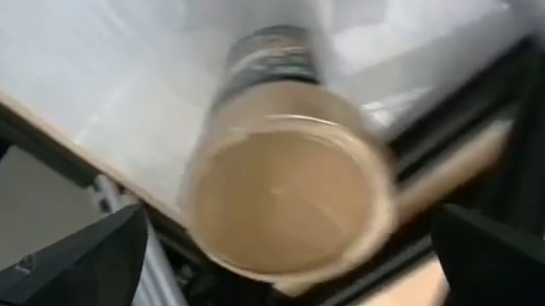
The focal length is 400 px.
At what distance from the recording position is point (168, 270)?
0.778 feet

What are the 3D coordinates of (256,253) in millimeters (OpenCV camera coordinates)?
(-5, 31, 125)

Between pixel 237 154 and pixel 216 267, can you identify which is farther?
pixel 216 267

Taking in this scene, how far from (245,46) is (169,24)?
0.043 meters

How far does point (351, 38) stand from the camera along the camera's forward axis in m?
0.203

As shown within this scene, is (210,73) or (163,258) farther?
(163,258)

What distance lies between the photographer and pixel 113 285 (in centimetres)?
8.4

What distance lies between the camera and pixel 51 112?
22.9 centimetres

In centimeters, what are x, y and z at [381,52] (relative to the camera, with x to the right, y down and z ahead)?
(5.5, -5.1, 20.6)

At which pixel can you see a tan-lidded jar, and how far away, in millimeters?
[288,189], 119 millimeters

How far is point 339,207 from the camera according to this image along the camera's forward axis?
0.395 feet

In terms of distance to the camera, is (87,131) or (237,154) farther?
(87,131)

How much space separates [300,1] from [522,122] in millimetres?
109

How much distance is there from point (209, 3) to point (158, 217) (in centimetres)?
13.7

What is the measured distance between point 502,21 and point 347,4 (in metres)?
0.075

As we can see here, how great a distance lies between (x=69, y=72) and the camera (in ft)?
0.706

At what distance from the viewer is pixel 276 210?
12.3cm

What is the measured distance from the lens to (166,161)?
0.244 m
